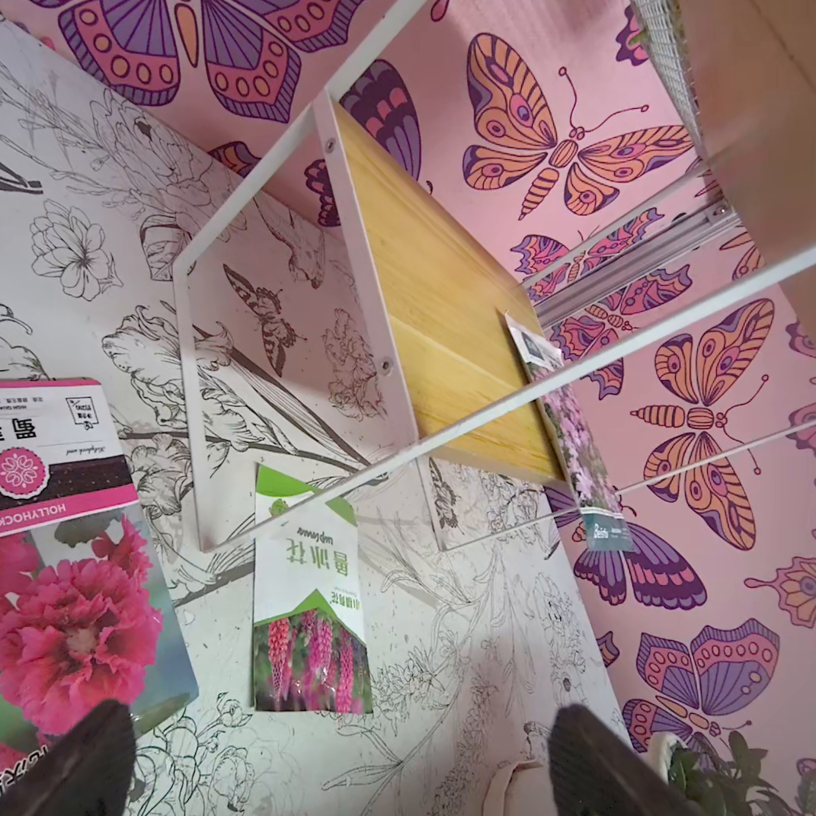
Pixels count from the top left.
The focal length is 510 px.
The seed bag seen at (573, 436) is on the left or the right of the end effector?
Horizontally, the seed bag seen at (573, 436) is offset from the gripper to the right.
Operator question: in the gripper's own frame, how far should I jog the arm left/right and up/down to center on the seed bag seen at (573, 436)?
To center the seed bag seen at (573, 436) on the tool axis, the gripper moves 16.3 centimetres right and 7.6 centimetres down.
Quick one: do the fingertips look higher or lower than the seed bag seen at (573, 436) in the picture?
In the picture, the fingertips appear lower than the seed bag seen at (573, 436).
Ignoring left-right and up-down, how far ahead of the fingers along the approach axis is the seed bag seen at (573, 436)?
The axial distance from the jaws to the seed bag seen at (573, 436) is 26.9 centimetres.
